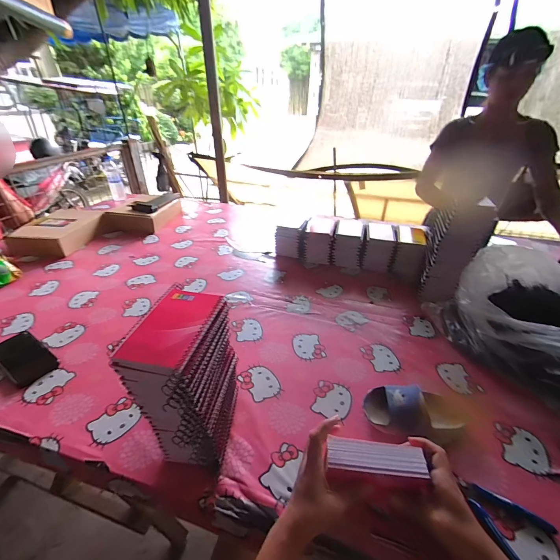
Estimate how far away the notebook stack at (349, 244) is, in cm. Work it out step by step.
Opposite edges: (352, 219), (345, 268)
True size: about 17.4 cm
Size in the image = sqrt((352 - 345)^2 + (268 - 219)^2) = 49 px
Focal length: about 280 px
Depth = focal length * true size / size in the image = 280 * 17.4 / 49 = 99.4 cm
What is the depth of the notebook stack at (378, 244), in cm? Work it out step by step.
Opposite edges: (382, 222), (376, 272)
True size: about 17.2 cm
Size in the image = sqrt((382 - 376)^2 + (272 - 222)^2) = 50 px
Depth = focal length * true size / size in the image = 280 * 17.2 / 50 = 96.3 cm
